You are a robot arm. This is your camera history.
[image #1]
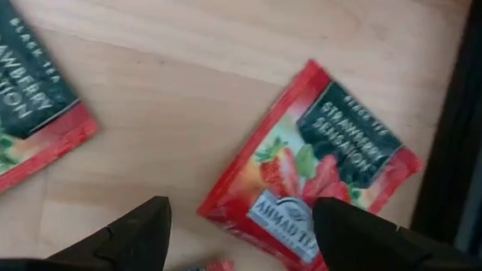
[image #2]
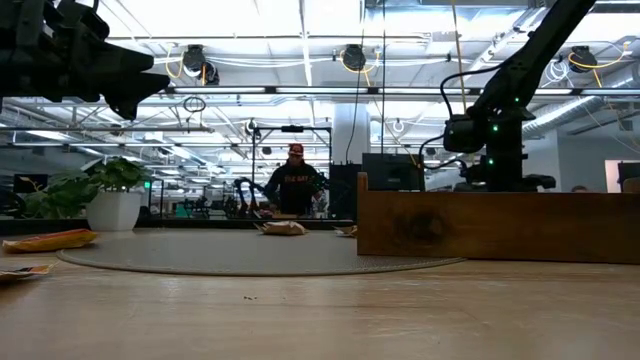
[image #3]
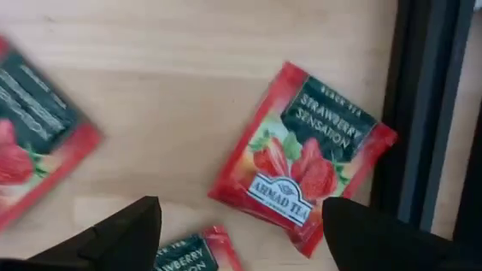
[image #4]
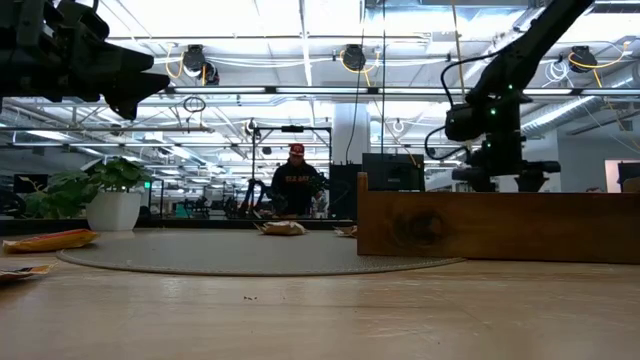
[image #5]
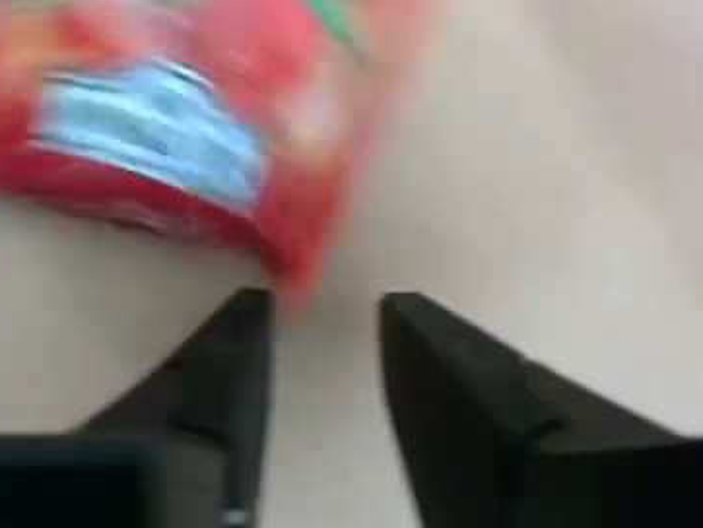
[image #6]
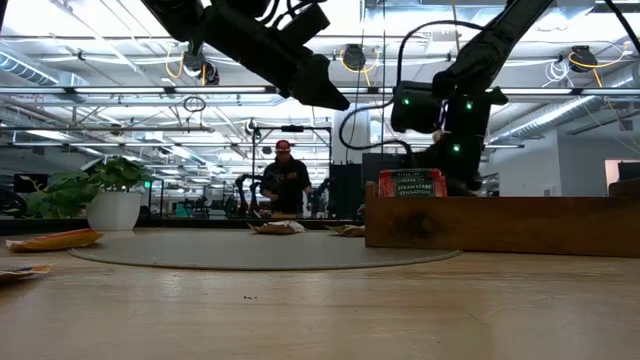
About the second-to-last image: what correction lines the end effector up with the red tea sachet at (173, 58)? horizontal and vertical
24 mm left; 42 mm up
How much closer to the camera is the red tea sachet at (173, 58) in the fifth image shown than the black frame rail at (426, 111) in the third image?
34 mm
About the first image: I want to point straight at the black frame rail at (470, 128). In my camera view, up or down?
up
